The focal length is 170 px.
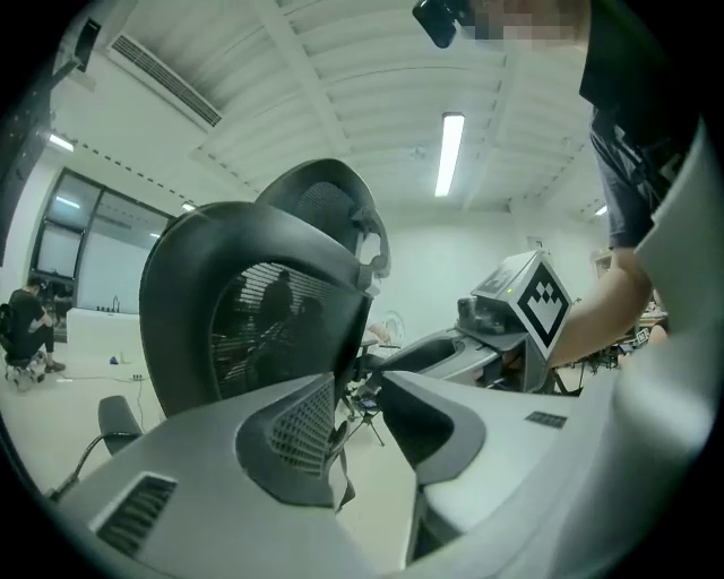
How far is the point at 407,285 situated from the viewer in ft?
8.843

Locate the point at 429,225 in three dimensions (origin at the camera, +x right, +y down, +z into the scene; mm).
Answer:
(1258, -1002, 2743)

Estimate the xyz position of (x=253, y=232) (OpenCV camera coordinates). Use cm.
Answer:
(-7.0, -3.5, 10.4)

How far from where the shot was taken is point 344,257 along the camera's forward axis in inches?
8.22

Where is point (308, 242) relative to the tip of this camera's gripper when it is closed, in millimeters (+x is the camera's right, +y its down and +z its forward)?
(-52, -91, 41)

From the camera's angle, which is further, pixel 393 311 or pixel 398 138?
pixel 393 311

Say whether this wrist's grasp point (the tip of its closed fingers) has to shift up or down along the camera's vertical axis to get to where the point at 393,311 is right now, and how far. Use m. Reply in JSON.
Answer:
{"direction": "down", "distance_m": 0.363}

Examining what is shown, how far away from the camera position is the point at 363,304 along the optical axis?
0.481 meters

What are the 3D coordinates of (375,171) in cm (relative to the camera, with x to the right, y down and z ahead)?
(26.7, -162.3, 220.5)

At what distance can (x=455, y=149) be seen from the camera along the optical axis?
4.171ft

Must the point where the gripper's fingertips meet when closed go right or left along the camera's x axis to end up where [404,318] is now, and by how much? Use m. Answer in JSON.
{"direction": "right", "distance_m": 0.755}

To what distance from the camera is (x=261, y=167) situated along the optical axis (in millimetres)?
2039

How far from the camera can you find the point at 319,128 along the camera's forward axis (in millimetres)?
1509

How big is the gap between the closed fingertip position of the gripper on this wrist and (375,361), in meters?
1.638

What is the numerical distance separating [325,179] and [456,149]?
6.083ft

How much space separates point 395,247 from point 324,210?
8.994ft

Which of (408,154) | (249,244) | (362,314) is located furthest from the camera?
(408,154)

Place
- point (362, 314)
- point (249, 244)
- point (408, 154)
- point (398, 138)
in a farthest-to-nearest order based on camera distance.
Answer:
point (408, 154) → point (398, 138) → point (362, 314) → point (249, 244)

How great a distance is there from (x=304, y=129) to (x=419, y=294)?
2740 millimetres

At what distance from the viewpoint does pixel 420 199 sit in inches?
108.35

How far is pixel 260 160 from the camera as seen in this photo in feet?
6.174

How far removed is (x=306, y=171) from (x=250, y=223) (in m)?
0.146

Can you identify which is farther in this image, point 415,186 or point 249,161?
point 415,186

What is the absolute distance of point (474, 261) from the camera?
244.2 cm

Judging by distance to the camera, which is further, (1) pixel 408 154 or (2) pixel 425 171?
(2) pixel 425 171

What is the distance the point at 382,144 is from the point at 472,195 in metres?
1.590

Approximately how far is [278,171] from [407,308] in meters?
2.905
